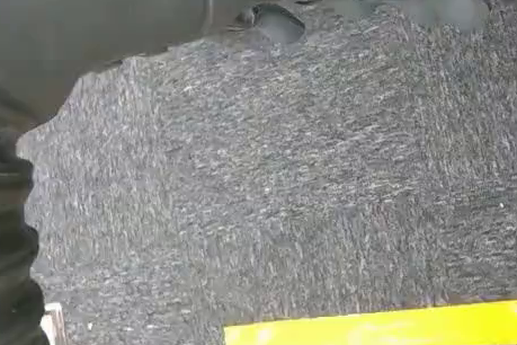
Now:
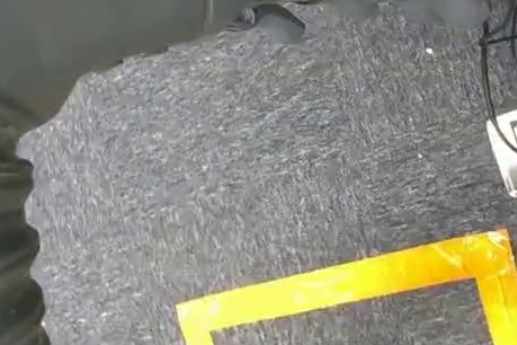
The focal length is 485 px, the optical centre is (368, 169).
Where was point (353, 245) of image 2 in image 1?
[418, 291]
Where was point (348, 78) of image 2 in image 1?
[429, 113]
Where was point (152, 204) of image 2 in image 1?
[210, 221]
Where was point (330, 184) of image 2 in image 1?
[399, 223]
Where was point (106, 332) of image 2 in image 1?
[151, 344]
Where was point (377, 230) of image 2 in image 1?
[447, 279]
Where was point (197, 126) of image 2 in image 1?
[263, 147]
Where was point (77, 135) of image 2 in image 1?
[141, 142]
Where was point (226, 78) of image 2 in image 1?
[299, 100]
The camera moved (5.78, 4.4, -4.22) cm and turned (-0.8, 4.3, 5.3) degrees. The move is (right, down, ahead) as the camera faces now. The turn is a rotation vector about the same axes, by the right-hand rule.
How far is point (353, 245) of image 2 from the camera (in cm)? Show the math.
Same point in image 1: (418, 291)
Lens distortion: small
Corrected for the turn = (418, 291) rotated by (0.8, -4.3, -5.3) degrees = (392, 280)
Shift in x = 392 - 353 = 39 px
Pixels from centre = 392 - 368 = 24 px
Depth = (focal length * move right - pixels from centre * move ahead) / shift = (485 * 5.78 - 24 * (-4.22)) / 39 = (2803.3 - (-101.28)) / 39 = 2904.58 / 39 = 74.5 cm
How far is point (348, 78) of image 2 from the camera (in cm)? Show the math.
Same point in image 1: (429, 113)
Lens distortion: small
Corrected for the turn = (429, 113) rotated by (0.8, -4.3, -5.3) degrees = (387, 103)
Shift in x = 387 - 348 = 39 px
Pixels from centre = 387 - 368 = 19 px
Depth = (focal length * move right - pixels from centre * move ahead) / shift = (485 * 5.78 - 19 * (-4.22)) / 39 = (2803.3 - (-80.18)) / 39 = 2883.48 / 39 = 73.9 cm
